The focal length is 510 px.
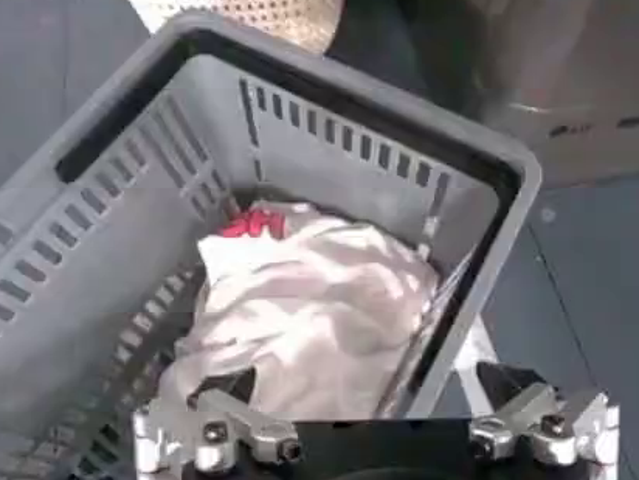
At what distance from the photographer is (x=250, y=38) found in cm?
37.9

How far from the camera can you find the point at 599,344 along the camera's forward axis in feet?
1.67

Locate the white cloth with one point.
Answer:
[301,297]

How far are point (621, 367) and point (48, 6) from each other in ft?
3.24

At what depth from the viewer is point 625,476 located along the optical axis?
1.472 ft

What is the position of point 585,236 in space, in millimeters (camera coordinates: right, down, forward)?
(304, -4, 567)

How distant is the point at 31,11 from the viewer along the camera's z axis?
881 mm

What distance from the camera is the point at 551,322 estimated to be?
0.53 metres

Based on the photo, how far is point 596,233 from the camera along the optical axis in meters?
0.57

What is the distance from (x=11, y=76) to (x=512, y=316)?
2.624 feet

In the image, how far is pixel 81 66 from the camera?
803 millimetres

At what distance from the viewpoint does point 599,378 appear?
19.41 inches

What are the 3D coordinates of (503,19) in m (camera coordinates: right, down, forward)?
(0.154, -0.184, 0.424)
